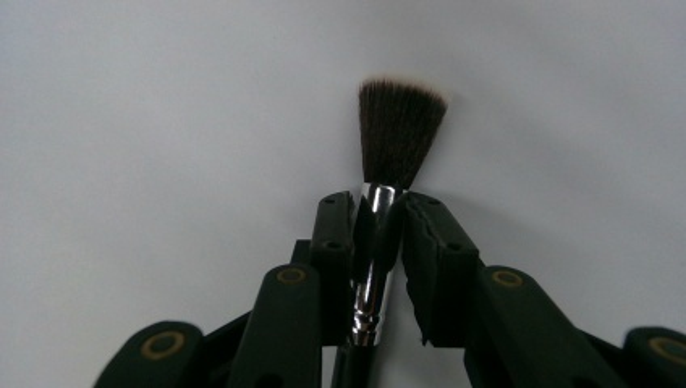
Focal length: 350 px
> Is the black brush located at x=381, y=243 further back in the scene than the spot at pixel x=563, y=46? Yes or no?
no
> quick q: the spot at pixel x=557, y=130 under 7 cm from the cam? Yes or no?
no
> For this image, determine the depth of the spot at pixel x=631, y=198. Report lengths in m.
0.103 m
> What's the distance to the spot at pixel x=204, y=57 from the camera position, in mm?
109 mm
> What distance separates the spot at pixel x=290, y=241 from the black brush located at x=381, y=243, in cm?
3.7 cm
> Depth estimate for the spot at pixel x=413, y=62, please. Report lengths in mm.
106 mm
